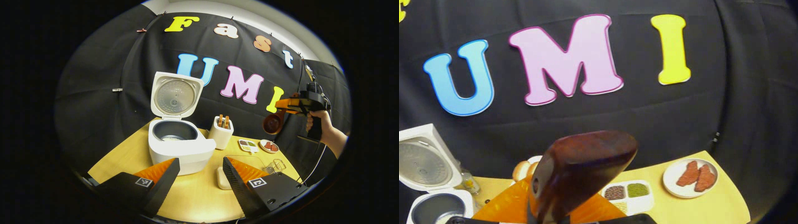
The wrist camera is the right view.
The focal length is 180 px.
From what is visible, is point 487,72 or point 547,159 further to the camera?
point 487,72

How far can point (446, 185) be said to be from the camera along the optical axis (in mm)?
342

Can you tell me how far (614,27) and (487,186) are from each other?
2.905 ft

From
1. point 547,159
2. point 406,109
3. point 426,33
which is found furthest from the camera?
point 406,109

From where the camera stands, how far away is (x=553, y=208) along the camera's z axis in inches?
2.60

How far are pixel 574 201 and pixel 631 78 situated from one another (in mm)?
629

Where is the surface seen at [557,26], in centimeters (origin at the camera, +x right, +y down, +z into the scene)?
(-12.6, -33.9, 54.3)

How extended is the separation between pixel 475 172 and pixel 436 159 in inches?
18.04

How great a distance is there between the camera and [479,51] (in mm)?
503

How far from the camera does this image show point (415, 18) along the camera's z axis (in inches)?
12.76

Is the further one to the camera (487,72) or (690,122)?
(690,122)

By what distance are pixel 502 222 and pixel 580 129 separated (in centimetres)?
63.2

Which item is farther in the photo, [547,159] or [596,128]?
[596,128]

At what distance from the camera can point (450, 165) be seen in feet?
1.075

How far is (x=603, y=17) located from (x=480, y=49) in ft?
1.551

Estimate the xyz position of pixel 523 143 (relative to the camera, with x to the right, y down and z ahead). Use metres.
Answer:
(-0.297, 0.156, 0.680)

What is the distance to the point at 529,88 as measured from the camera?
0.600 meters

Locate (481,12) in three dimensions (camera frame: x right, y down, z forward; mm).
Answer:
(-395, -411, 444)

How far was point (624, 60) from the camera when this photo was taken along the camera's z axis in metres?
0.625

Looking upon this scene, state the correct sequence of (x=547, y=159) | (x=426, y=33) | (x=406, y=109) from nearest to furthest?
1. (x=547, y=159)
2. (x=426, y=33)
3. (x=406, y=109)

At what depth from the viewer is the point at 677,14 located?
59.8 cm

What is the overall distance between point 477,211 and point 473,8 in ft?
2.561

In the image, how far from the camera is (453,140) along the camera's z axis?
23.28 inches
